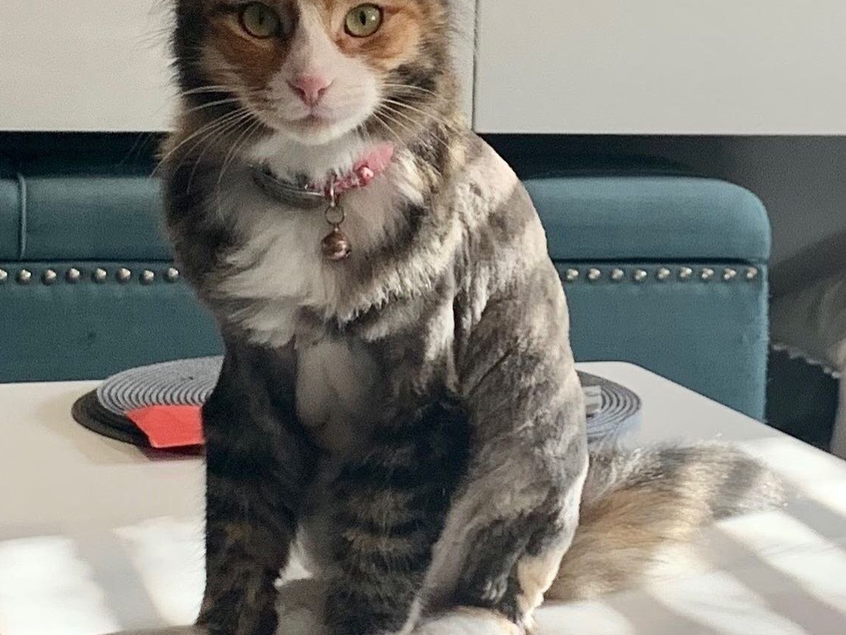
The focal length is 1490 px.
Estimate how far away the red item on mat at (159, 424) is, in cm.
129.1
